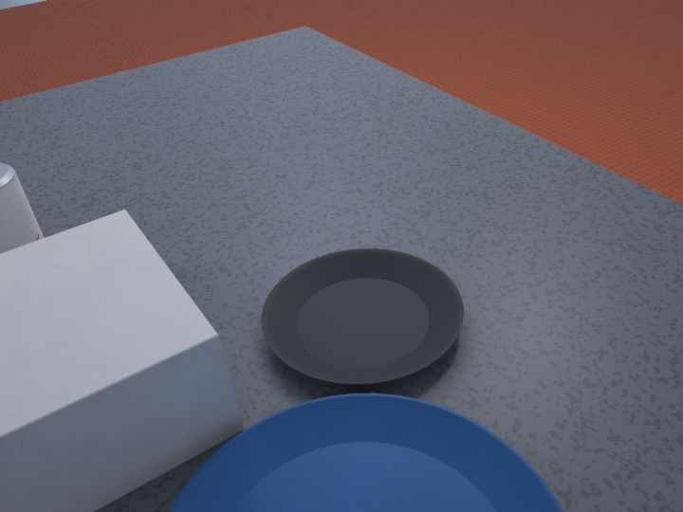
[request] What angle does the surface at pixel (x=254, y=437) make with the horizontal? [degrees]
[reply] 28 degrees.
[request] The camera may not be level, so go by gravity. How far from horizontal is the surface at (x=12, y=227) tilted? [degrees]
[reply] 90 degrees.
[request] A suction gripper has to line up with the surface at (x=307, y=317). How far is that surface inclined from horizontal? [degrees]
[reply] 0 degrees.
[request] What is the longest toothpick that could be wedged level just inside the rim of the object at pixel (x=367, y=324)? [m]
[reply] 0.168 m.
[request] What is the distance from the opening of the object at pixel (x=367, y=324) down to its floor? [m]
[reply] 0.014 m.
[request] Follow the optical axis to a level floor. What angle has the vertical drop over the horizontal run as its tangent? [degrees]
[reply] 36 degrees.
